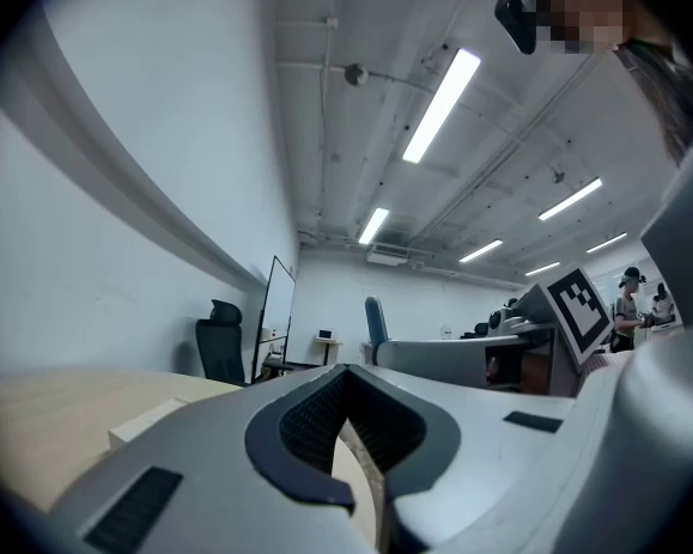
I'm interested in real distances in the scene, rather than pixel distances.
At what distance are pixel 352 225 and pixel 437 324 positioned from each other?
355.9 cm

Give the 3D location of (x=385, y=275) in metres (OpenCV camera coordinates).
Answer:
(1.053, -0.031, 4.747)

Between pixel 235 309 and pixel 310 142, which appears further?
pixel 310 142

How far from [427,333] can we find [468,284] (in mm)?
2270

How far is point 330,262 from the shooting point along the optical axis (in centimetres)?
456.6

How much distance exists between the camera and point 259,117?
3.521 feet

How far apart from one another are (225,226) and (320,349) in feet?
11.85

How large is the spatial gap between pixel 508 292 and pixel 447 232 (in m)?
4.23

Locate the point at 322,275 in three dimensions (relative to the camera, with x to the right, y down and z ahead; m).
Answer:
(-0.596, -0.030, 4.451)

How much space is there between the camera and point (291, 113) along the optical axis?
1444 millimetres

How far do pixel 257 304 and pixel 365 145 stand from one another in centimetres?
257.6

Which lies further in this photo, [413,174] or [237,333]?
[413,174]

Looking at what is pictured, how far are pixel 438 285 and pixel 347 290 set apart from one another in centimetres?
272.7

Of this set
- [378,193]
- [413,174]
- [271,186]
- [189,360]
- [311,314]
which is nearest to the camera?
[189,360]

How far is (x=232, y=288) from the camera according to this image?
1.58m

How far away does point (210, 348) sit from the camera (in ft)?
3.01

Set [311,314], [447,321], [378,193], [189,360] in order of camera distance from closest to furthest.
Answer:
[189,360], [378,193], [311,314], [447,321]

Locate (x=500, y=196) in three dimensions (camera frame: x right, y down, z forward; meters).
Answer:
(3.012, -1.556, 2.700)

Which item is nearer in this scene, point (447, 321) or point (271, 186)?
point (271, 186)

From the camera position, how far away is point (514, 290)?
18.439 ft

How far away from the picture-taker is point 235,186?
106.6 cm

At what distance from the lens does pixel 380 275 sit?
471.7 centimetres

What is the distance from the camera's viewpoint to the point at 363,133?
185.8cm
